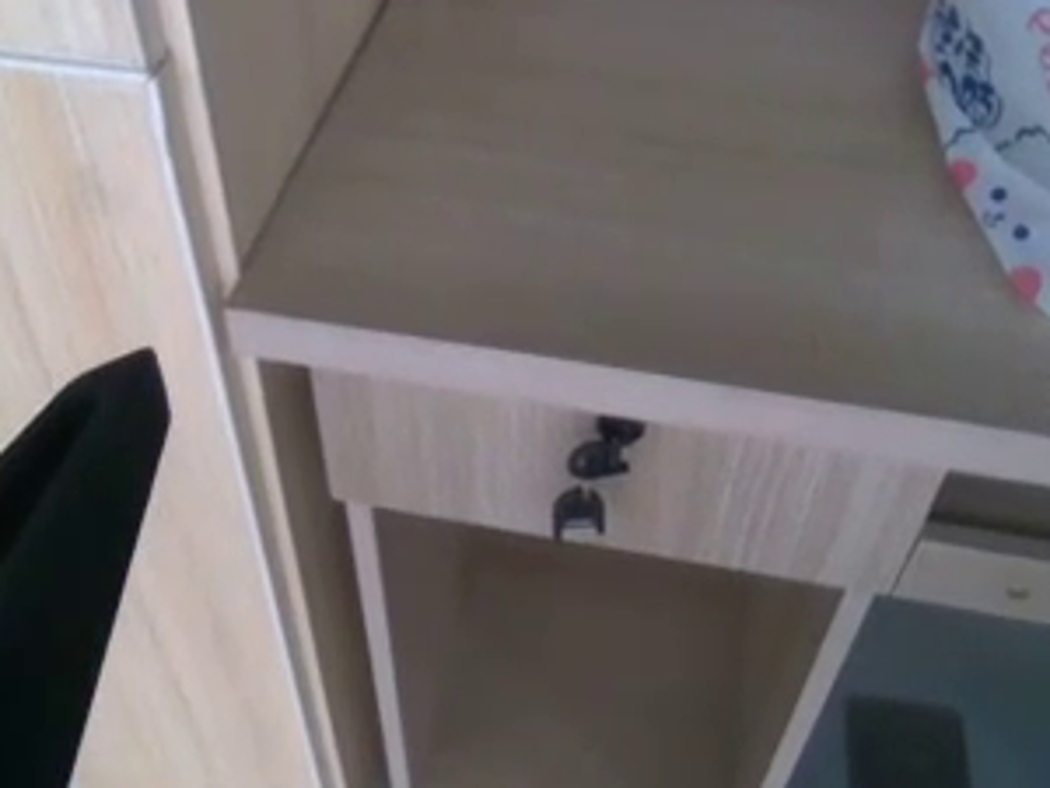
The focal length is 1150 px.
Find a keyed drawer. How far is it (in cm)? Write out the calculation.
Pixel: (747, 502)
Opposite edges: (324, 431), (914, 532)
Size in pixels = √((914 − 324)² + (532 − 431)²) = 599 px
Physical size ≈ 27.2 cm
Distance = focal length × physical size / size in pixels = 1150 × 27.2 / 599 = 52.2 cm
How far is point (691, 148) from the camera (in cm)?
54.5
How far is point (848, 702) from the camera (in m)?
1.077
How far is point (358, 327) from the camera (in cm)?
46.5
